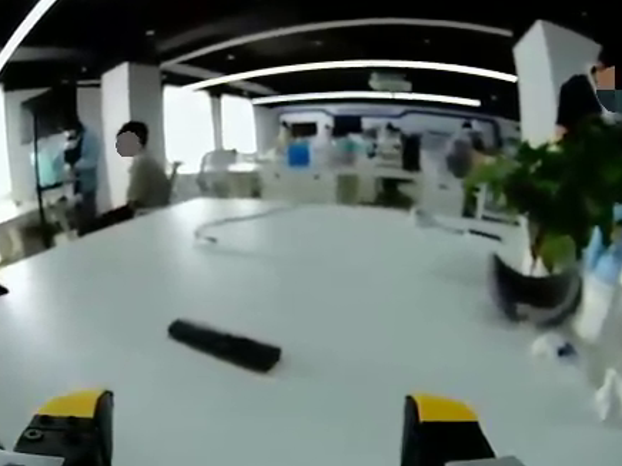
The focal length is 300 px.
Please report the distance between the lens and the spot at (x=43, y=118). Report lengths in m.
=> 1.34
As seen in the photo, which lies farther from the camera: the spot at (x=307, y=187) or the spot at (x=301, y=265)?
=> spot at (x=307, y=187)
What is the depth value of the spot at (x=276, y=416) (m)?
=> 0.24
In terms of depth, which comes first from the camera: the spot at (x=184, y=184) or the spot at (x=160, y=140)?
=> spot at (x=184, y=184)
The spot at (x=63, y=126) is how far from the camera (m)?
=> 1.46
